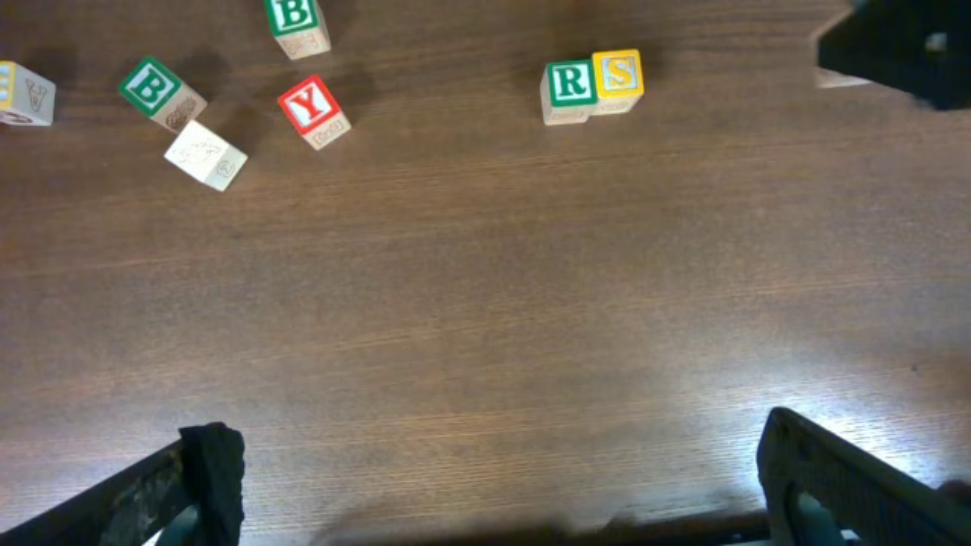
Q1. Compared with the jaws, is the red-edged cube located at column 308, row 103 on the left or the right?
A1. It's left for the red-edged cube located at column 308, row 103.

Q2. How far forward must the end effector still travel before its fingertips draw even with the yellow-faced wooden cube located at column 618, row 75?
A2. 0.267 m ahead.

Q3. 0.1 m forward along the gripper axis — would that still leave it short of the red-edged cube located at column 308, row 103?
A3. yes

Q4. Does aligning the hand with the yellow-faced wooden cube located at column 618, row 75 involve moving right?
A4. yes

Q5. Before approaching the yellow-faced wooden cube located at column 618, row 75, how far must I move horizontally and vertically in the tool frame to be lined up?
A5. Move 0.084 m to the right and 0.048 m up.

